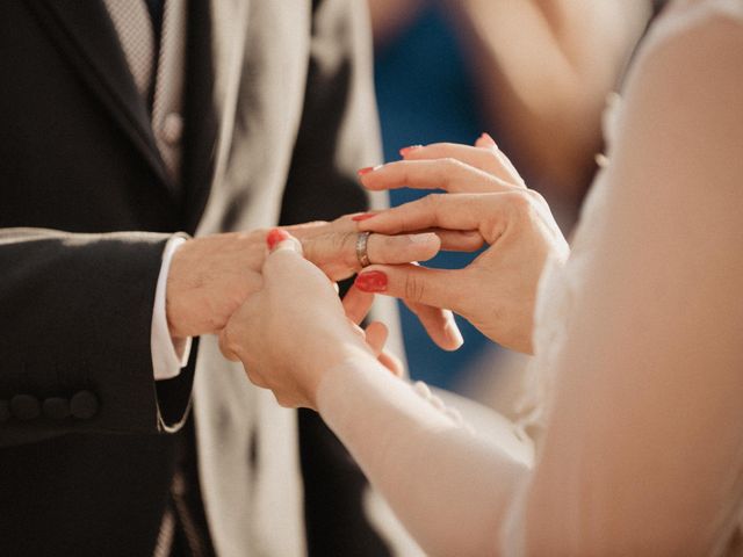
<question>Is the gap between the camera and the white shirt cuff smaller than 2000mm? Yes or no?</question>
<answer>yes</answer>
<question>Which is closest to the camera between the spot at pixel column 413, row 410 and the spot at pixel column 278, row 59?</question>
<answer>That's the spot at pixel column 413, row 410.</answer>
<question>distance camera the spot at pixel column 657, row 433</question>
<answer>506mm or so.</answer>
<question>How far does the white shirt cuff located at column 160, row 331 sit from the spot at pixel column 278, row 59?</question>
<answer>Roughly 242mm in a straight line.</answer>
<question>Does the spot at pixel column 725, row 174 lie beyond 900mm of the camera? Yes or no?</question>
<answer>no</answer>
